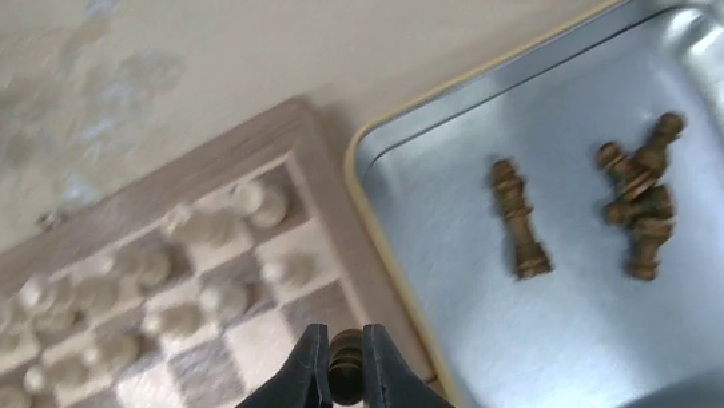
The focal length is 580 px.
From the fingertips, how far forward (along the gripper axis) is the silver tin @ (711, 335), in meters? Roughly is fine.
approx. 0.06 meters
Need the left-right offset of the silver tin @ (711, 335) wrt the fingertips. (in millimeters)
161 millimeters right
